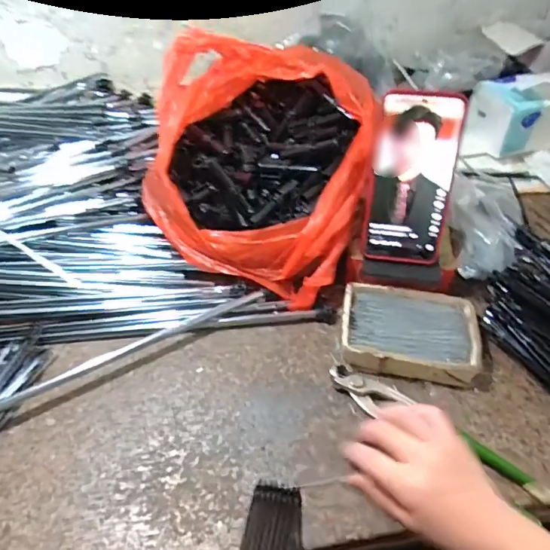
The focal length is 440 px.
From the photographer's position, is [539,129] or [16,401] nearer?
[16,401]

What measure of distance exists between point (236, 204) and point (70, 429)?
0.284 metres

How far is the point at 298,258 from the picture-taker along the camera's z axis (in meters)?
0.457

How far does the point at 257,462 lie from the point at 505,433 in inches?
8.86

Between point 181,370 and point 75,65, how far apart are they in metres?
0.498

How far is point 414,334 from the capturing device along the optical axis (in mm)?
447

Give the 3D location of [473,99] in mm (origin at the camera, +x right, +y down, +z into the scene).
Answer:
(292, -258, 651)

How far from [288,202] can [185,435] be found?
26.4 centimetres

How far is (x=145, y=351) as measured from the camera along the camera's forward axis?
0.460 m

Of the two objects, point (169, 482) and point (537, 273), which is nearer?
point (169, 482)

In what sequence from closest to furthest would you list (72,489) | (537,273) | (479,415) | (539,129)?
(72,489), (479,415), (537,273), (539,129)

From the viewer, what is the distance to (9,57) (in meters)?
0.627

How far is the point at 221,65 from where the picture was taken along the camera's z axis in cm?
51.5

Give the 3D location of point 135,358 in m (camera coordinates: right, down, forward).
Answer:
(-0.143, 0.085, 0.452)

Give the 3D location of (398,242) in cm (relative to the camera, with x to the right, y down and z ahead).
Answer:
(12.8, -3.3, 45.6)

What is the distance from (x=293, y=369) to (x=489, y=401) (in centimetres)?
18.9

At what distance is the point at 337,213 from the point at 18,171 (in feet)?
1.258

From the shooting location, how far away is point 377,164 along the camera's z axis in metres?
0.433

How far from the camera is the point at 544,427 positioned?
0.403 m

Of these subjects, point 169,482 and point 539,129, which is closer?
point 169,482

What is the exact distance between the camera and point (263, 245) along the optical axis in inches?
18.00

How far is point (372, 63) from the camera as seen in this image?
0.612 meters

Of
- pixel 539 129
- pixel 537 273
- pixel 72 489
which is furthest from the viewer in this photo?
pixel 539 129
